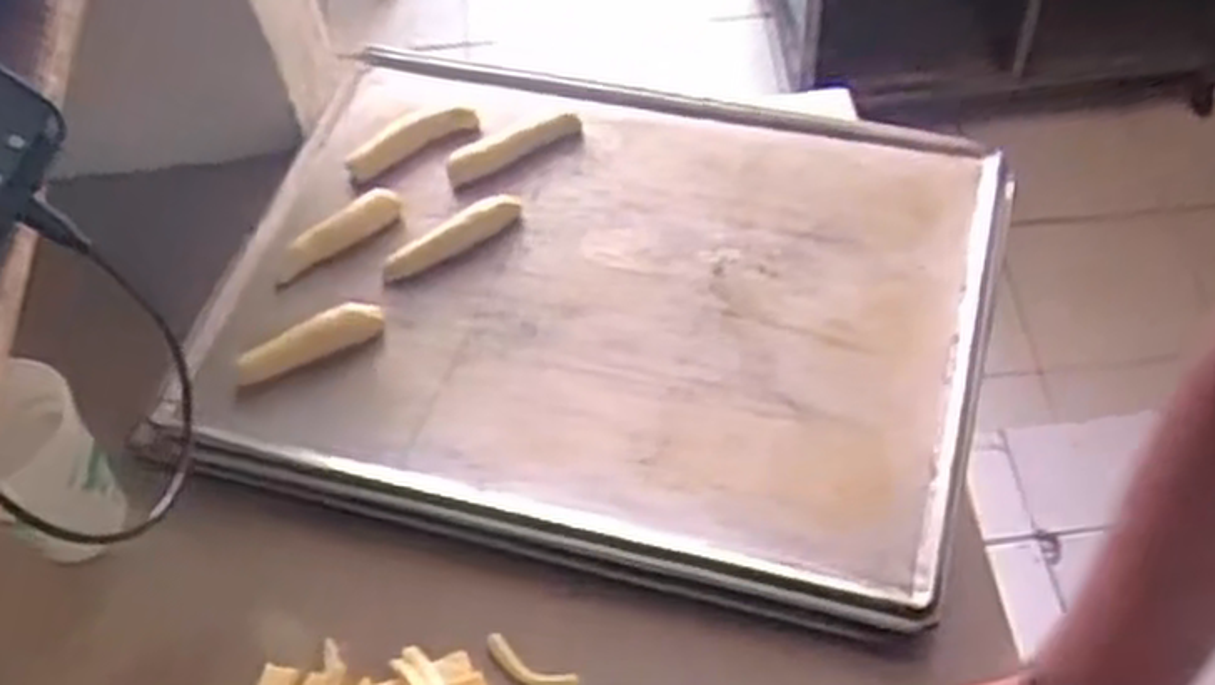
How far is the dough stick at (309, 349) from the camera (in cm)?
74.5
